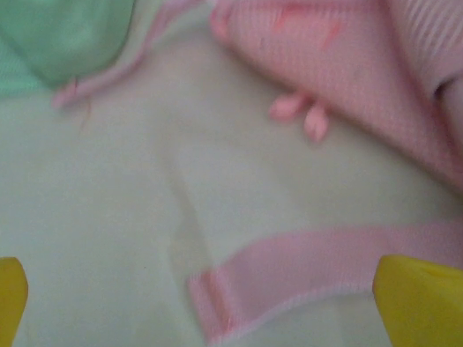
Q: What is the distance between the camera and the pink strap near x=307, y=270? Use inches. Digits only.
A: 5.4
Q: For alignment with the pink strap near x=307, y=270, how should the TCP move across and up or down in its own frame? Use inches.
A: right by 1.7; down by 1.3
